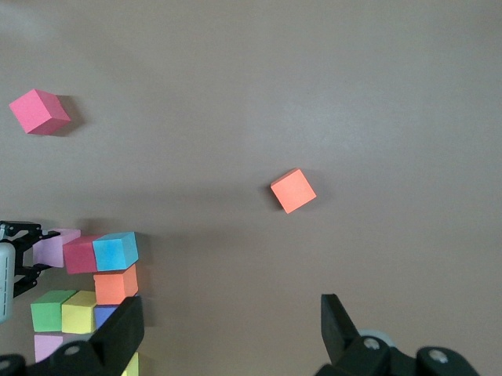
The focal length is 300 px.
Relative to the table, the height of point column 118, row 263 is 6.0 cm.
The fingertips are 45.4 cm off the table.
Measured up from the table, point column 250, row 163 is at 0.0 cm.
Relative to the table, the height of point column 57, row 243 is 7.1 cm.
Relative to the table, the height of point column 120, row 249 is 6.0 cm.
